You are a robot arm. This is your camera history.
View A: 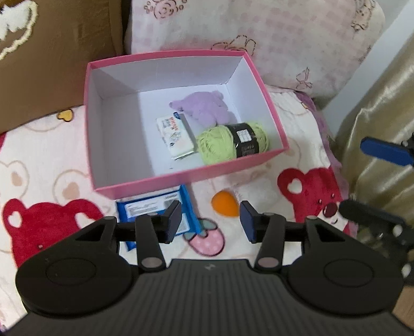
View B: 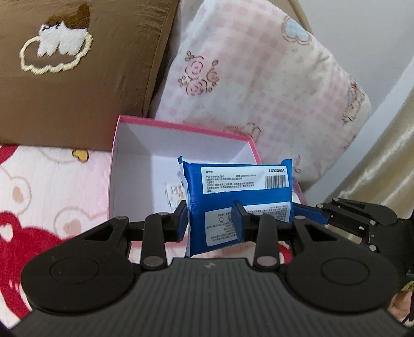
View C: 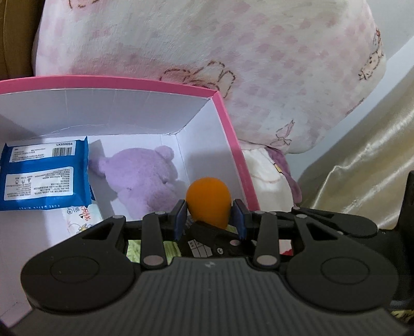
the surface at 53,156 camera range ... 16 centimeters
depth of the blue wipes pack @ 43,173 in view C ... 15 centimeters
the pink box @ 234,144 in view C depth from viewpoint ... 21 centimeters
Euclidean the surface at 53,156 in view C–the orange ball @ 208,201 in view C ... 17 centimeters
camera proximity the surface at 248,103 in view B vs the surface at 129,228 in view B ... the surface at 129,228 in view B
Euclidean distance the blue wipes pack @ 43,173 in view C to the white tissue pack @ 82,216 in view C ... 6 centimeters
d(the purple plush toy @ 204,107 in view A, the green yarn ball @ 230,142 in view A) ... 9 centimeters
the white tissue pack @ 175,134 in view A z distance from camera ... 34 centimeters
